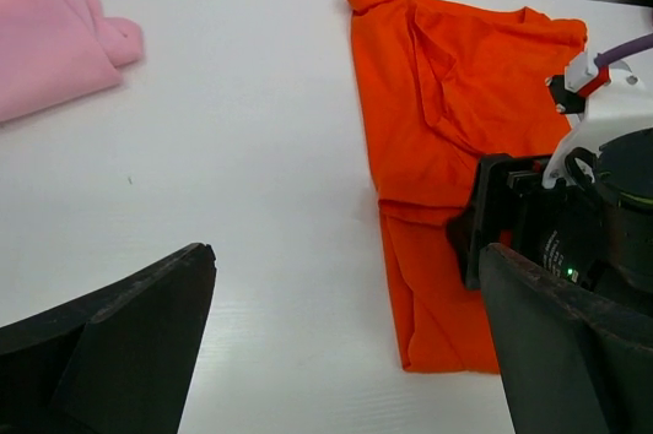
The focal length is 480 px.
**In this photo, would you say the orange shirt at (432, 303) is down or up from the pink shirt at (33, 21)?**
down

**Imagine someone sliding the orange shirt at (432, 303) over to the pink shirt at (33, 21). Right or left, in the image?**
left

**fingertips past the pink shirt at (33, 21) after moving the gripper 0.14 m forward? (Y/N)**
N

